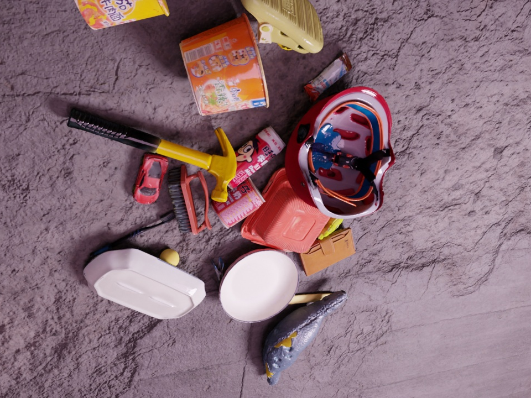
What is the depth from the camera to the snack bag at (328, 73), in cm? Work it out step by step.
Edges: (307, 94), (349, 59)
Actual size across the line of sight: about 10.1 cm
Size in pixels = sqrt((349 - 307)^2 + (94 - 59)^2) = 55 px
Focal length: about 510 px
Depth = focal length * actual size / size in pixels = 510 * 10.1 / 55 = 93.7 cm
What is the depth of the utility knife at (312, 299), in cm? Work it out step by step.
Edges: (292, 297), (331, 294)
Actual size across the line of sight: about 9.7 cm
Size in pixels = sqrt((331 - 292)^2 + (297 - 294)^2) = 39 px
Depth = focal length * actual size / size in pixels = 510 * 9.7 / 39 = 126.8 cm
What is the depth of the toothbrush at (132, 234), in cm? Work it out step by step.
Edges: (89, 258), (174, 213)
Actual size across the line of sight: about 19.0 cm
Size in pixels = sqrt((174 - 89)^2 + (258 - 213)^2) = 96 px
Depth = focal length * actual size / size in pixels = 510 * 19.0 / 96 = 100.9 cm
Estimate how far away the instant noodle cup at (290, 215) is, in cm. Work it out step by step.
Edges: (284, 167), (242, 237)
Actual size across the line of sight: about 16.9 cm
Size in pixels = sqrt((284 - 242)^2 + (237 - 167)^2) = 82 px
Depth = focal length * actual size / size in pixels = 510 * 16.9 / 82 = 105.1 cm
